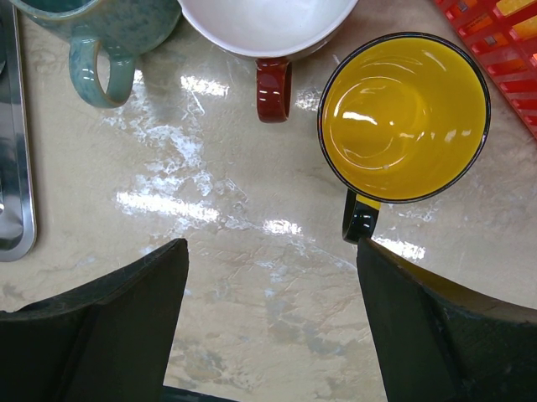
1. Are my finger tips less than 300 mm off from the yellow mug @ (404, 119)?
Yes.
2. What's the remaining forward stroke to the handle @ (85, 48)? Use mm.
~119 mm.
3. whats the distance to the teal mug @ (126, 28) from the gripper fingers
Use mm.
~166 mm.
